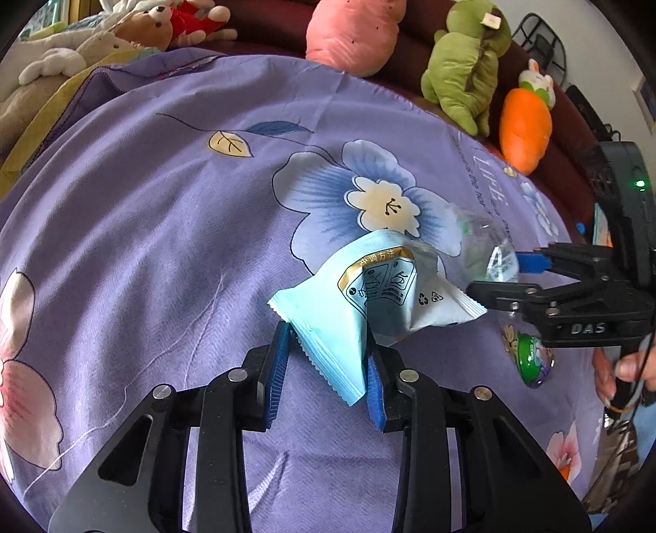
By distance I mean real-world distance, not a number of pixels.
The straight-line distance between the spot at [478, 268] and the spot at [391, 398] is 13.0 cm.
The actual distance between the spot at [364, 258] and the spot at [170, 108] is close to 22.8 cm.
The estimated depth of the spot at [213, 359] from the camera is 11.0 cm.
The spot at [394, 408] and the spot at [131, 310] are 13.1 cm apart.
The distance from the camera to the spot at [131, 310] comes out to 10.6 cm.
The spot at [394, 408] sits 6.8 cm from the camera.
